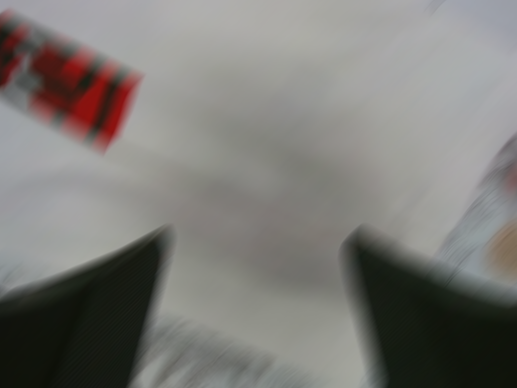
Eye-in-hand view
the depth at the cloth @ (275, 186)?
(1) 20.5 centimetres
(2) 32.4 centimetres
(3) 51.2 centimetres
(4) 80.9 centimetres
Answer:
1
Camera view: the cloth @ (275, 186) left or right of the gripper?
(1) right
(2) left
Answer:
1
